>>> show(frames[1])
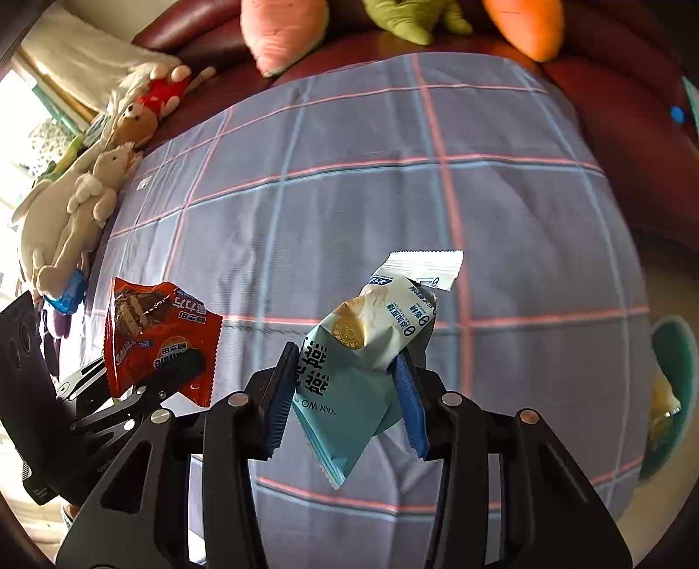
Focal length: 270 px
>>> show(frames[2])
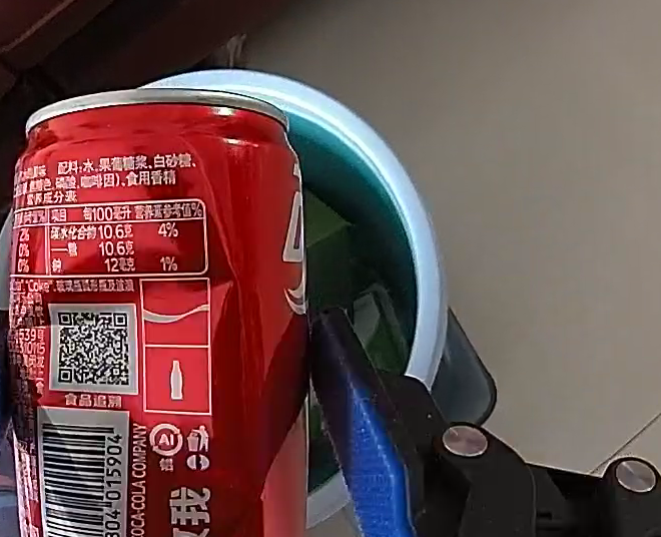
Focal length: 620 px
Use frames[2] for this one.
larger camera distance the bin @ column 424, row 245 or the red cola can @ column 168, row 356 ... The bin
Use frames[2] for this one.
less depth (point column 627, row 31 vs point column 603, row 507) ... Point column 603, row 507
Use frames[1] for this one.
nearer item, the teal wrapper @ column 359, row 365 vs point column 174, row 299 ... The teal wrapper @ column 359, row 365
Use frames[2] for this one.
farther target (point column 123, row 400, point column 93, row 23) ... Point column 93, row 23
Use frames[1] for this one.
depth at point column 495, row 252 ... 193 millimetres
